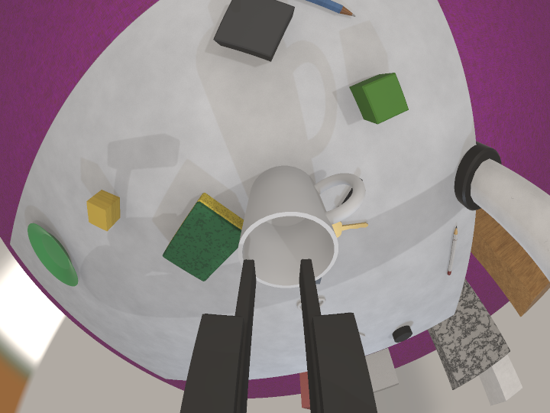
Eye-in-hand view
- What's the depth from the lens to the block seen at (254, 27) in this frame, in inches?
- About 4.9 in.
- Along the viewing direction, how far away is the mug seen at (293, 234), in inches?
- About 8.7 in.
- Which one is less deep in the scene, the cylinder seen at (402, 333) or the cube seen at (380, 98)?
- The cube.
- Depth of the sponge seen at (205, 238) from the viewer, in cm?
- About 21.7 cm.
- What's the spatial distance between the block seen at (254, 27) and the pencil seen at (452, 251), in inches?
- About 15.2 in.
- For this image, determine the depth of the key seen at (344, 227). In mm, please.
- About 239 mm.
